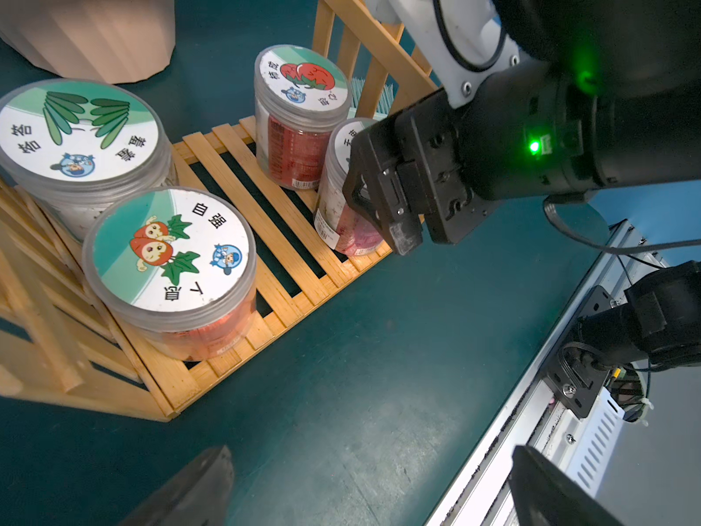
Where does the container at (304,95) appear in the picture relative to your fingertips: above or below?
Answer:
above
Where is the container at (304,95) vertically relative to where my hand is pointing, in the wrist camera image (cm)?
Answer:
up: 10.9
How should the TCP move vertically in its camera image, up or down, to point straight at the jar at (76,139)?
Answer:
up
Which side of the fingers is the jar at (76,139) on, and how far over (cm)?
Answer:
left: 16.8
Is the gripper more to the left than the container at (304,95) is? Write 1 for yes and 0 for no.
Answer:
0
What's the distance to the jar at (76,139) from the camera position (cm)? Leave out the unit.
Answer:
16.9
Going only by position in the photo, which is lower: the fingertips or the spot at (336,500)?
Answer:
the spot at (336,500)
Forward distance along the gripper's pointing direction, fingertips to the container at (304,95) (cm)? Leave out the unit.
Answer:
21.7
